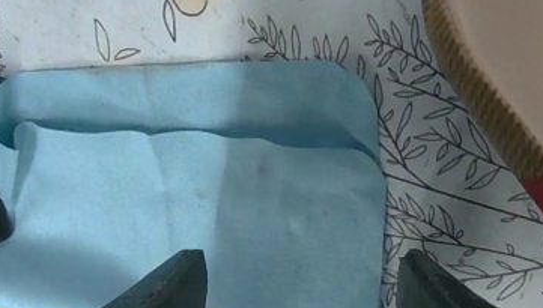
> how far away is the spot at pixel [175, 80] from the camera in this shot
0.160m
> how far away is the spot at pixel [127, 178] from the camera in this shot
0.171m
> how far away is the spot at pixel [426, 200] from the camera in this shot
0.145m
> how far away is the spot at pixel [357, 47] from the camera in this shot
0.142m
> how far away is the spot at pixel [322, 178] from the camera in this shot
0.151m
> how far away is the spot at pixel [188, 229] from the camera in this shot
0.168m
